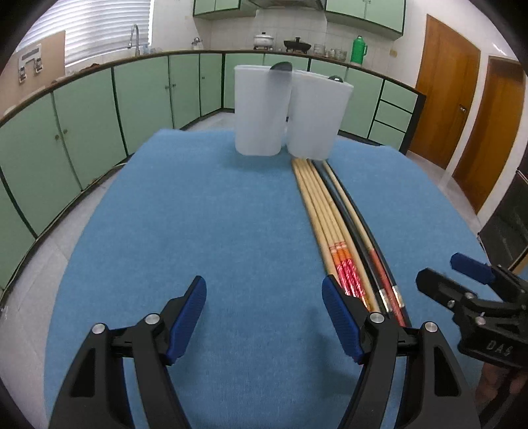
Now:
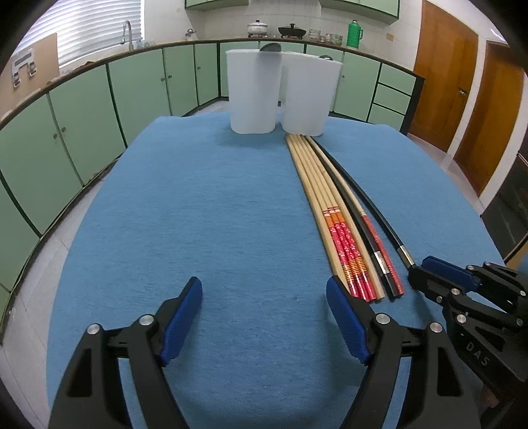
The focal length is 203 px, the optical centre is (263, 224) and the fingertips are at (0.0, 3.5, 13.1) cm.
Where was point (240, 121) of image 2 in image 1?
[245, 141]
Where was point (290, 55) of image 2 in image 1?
[300, 76]
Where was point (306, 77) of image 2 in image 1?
[316, 99]
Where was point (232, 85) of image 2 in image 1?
[239, 104]
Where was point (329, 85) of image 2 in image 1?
[338, 109]
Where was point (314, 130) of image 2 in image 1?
[320, 154]
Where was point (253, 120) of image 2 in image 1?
[258, 141]
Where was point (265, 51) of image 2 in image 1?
[275, 69]
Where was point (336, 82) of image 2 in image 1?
[345, 106]
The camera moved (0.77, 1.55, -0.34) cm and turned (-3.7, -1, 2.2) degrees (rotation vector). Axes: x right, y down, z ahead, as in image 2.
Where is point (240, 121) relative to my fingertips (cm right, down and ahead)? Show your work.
In image 1: (245, 141)
Lens distortion: too large to triangulate
Estimated depth ≈ 24.9 cm
Right of the camera ≈ -3.2 cm
Down from the camera ≈ -14.0 cm
From the fingertips = (right, down, depth) - fingertips = (-3.2, -14.0, 24.9) - (0.0, 3.5, 13.1) = (-3.2, -17.5, 11.8) cm
Between the fingers? no
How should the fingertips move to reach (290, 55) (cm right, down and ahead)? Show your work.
In image 1: (300, 76)
Lens distortion: too large to triangulate
Estimated depth ≈ 17.6 cm
Right of the camera ≈ 3.1 cm
Down from the camera ≈ -19.9 cm
From the fingertips = (right, down, depth) - fingertips = (3.1, -19.9, 17.6) - (0.0, 3.5, 13.1) = (3.1, -23.4, 4.5) cm
Between the fingers? no
